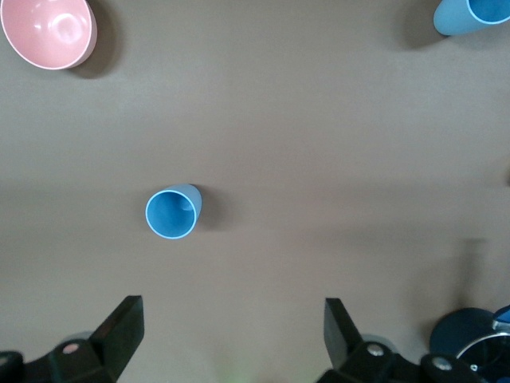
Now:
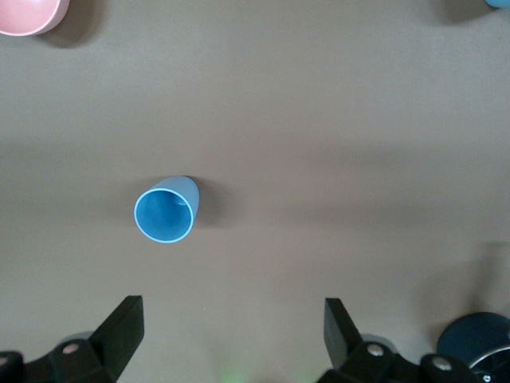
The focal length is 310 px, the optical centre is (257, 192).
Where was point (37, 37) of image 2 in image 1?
[68, 70]
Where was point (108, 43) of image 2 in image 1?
[126, 73]
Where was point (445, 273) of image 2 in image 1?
[430, 270]
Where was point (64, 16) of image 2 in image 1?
[91, 52]
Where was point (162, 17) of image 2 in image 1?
[170, 51]
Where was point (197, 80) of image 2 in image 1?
[199, 101]
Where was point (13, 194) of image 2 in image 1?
[39, 203]
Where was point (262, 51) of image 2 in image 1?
[253, 76]
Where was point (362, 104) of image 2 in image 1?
[341, 118]
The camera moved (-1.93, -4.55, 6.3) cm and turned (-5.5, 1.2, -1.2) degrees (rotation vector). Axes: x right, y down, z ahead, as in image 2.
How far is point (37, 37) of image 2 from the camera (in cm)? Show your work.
Same point in image 1: (68, 70)
Lens distortion: small
Without the rotation = (68, 70) rotated by (5.5, -1.2, 1.2) degrees = (53, 28)
Disparity in x = 53 - 37 = 16 px
Pixels from centre = 53 - 257 = -204 px
Depth = (focal length × move right - pixels from centre × move ahead) / disparity = (310 × (-1.93) - (-204) × 6.3) / 16 = (-598.3 - (-1285.2)) / 16 = 686.9 / 16 = 42.9 cm
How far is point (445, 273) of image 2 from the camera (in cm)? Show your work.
Same point in image 1: (430, 270)
Lens distortion: small
Without the rotation = (430, 270) rotated by (5.5, -1.2, 1.2) degrees = (417, 242)
Disparity in y = 242 - 273 = -31 px
Pixels from centre = 242 - 192 = 50 px
Depth = (focal length × move down - pixels from centre × move ahead) / disparity = (310 × (-4.55) - 50 × 6.3) / (-31) = (-1410.5 - 315) / (-31) = -1725.5 / (-31) = 55.7 cm
